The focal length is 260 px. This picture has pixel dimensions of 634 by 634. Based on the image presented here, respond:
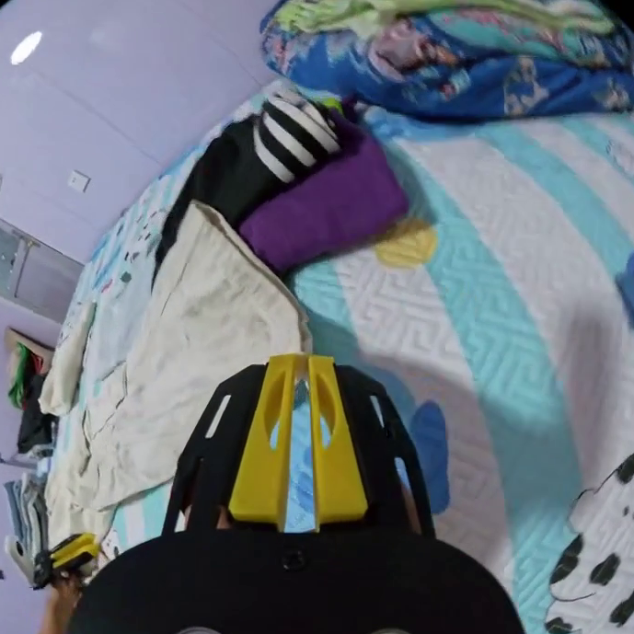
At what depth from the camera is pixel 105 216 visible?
108.0 centimetres

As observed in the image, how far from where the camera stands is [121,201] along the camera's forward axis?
1049 mm

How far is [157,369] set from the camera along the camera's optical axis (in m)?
0.323

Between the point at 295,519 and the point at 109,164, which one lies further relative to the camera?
the point at 109,164

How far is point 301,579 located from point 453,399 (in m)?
0.162

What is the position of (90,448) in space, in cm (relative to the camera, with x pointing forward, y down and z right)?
(37.9, 26.5, -49.5)

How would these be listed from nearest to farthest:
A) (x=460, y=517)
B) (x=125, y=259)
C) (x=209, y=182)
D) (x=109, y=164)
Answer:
(x=460, y=517), (x=209, y=182), (x=125, y=259), (x=109, y=164)

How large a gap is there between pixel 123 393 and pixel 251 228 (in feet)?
1.229

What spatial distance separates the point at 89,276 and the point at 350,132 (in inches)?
55.39

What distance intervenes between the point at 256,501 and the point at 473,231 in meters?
0.249

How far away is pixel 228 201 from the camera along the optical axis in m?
0.247

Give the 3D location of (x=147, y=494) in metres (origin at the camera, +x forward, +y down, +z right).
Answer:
(0.246, 0.230, -0.229)

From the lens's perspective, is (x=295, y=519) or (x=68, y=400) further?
(x=68, y=400)

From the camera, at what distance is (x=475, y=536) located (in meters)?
0.112

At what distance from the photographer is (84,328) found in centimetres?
61.5

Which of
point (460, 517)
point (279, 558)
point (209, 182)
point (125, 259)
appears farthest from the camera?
point (125, 259)

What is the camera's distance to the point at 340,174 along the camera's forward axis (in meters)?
0.217

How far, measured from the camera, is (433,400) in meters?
0.167

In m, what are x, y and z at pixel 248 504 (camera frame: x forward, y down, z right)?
(0.053, 0.047, -0.017)

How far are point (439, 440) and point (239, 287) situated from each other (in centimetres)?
22.1

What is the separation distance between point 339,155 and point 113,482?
56.6 centimetres

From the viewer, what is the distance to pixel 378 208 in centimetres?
20.8

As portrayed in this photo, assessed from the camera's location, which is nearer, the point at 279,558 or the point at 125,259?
the point at 279,558
